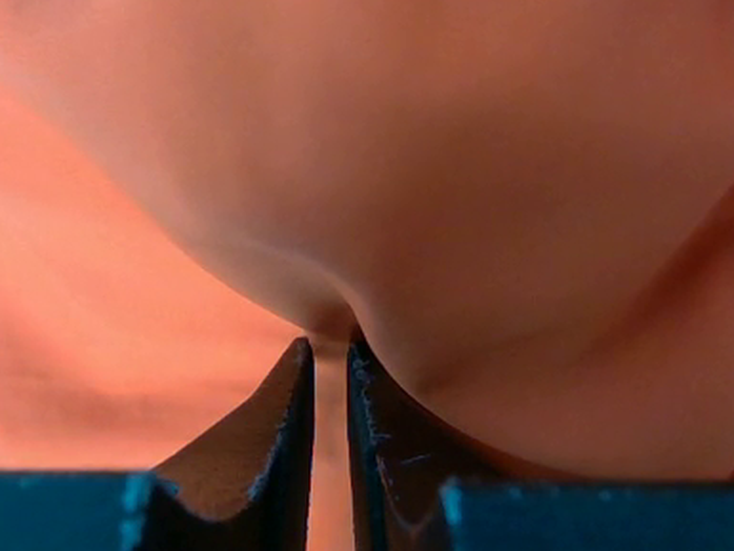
- pixel (582,147) z distance from camera (centimeters): 11
- pixel (713,307) depth (from camera) (centimeters): 12
- nearest to cam (pixel (721,431)|pixel (666,44)): pixel (666,44)
- 3D distance between pixel (666,44) and pixel (582,147) (centimeters): 2
